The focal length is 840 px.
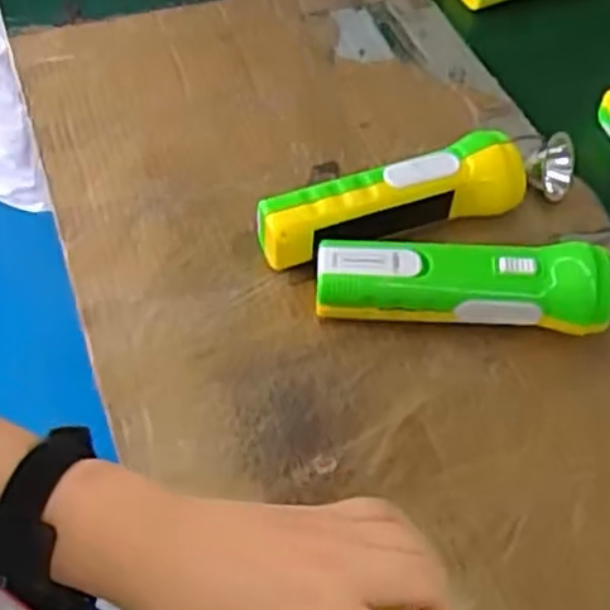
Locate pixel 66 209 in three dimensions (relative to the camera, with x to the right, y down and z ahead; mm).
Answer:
(-153, -62, 529)

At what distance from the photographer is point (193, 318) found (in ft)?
1.607

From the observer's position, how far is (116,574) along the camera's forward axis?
0.350 m

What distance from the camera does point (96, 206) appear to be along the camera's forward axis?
0.529 metres

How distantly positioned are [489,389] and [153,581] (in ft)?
0.720

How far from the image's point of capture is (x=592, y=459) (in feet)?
1.503

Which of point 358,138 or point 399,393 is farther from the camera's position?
point 358,138

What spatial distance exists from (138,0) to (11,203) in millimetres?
804

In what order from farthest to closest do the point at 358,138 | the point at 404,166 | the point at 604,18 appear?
the point at 604,18 > the point at 358,138 > the point at 404,166

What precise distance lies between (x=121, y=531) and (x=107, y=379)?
13.1cm

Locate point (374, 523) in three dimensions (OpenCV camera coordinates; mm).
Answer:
(29, 91, 369)

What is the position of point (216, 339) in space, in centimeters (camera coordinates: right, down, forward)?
(-5.1, 1.8, 48.4)

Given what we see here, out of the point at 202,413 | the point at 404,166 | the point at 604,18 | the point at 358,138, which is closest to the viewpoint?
the point at 202,413

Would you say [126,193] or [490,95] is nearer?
[126,193]

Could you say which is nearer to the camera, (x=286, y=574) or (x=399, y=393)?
(x=286, y=574)

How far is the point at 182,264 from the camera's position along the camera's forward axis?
51.2 cm

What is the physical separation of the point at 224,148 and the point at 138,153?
59 millimetres

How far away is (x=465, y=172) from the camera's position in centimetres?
51.0

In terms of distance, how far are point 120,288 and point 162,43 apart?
224 mm

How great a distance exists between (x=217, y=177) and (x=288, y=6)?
19.1 centimetres

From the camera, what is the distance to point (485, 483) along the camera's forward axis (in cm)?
44.8

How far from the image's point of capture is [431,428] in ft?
1.510

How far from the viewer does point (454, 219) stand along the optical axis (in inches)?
21.43
